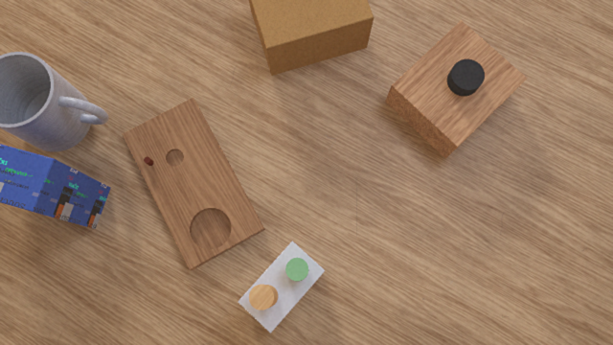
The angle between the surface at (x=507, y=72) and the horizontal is 0 deg.
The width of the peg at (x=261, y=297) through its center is 2.0 centimetres.
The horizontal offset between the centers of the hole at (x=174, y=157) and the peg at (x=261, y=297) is 17.9 centimetres.
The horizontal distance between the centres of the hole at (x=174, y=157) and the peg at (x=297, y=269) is 18.0 centimetres.
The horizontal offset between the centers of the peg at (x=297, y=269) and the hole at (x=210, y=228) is 10.3 centimetres.
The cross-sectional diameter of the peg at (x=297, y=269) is 2.0 centimetres.
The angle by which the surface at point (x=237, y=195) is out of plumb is 90 deg.
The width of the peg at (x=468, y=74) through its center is 3.3 centimetres.
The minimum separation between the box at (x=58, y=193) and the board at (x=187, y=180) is 3.8 centimetres.
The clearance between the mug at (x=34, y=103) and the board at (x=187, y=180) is 2.0 centimetres.
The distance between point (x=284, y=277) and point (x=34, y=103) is 35.1 centimetres.
